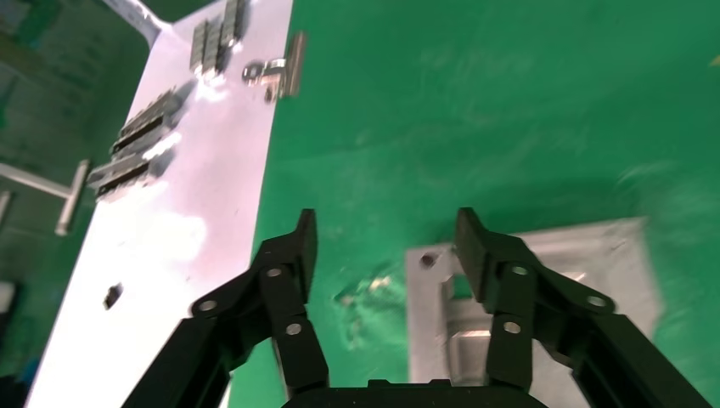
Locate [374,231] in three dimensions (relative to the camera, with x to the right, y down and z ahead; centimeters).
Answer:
(0.8, 1.5, 24.3)

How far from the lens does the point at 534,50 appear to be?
0.799 ft

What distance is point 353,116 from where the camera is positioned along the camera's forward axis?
0.951 ft

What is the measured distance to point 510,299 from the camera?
0.341 feet

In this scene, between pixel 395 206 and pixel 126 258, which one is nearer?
pixel 395 206

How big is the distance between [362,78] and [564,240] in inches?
7.74

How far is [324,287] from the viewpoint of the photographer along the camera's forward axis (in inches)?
9.53

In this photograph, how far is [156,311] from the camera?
0.484 metres

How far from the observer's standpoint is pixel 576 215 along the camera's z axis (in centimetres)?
19.3

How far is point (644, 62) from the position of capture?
0.687ft

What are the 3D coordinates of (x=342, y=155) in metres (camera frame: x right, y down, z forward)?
(-0.014, -0.040, 0.280)

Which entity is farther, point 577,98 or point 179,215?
point 179,215

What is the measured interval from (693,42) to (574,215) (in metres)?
0.119

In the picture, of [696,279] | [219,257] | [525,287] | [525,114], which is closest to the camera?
[525,287]

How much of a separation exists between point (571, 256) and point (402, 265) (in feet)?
0.297

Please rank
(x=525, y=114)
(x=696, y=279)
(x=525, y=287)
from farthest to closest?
(x=525, y=114)
(x=696, y=279)
(x=525, y=287)

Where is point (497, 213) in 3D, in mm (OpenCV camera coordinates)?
(78, 3, 212)

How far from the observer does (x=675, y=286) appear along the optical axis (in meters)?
0.164

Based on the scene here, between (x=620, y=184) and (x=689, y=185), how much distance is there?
1.08 inches

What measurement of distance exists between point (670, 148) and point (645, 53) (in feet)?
0.211

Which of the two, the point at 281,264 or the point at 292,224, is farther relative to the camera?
the point at 292,224

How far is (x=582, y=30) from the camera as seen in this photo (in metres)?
0.234

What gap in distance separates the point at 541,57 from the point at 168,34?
2.561 feet
